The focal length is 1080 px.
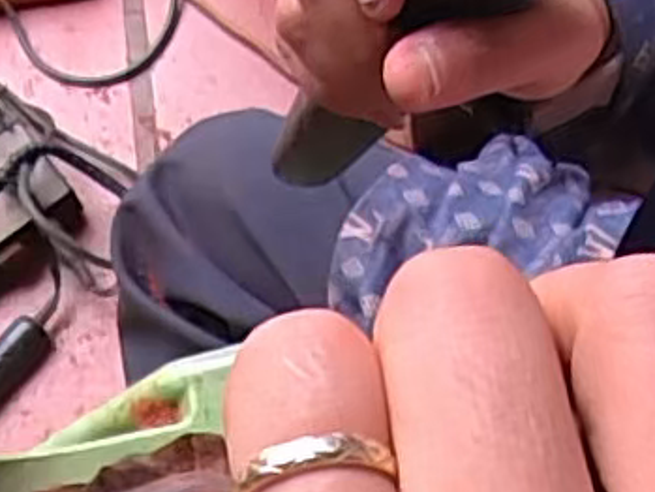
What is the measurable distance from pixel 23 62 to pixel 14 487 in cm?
47.1

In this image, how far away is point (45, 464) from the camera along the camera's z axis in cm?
52.0

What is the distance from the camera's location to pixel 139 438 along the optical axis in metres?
0.519

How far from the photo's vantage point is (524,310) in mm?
118

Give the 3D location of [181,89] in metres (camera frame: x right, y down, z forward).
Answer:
(-0.121, -0.130, 0.885)

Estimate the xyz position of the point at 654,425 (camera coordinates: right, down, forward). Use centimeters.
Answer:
(3.3, 1.8, 11.0)

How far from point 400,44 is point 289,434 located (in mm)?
148

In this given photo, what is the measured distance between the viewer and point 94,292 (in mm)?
799

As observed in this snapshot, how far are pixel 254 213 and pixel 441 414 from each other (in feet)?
1.551

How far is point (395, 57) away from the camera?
0.243m

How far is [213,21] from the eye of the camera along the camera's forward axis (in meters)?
0.912

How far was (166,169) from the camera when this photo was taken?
1.960ft

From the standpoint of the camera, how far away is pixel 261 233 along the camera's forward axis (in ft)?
1.897

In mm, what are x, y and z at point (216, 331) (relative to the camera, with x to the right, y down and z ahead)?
(-60, 45, 589)

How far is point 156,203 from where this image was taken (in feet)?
1.943
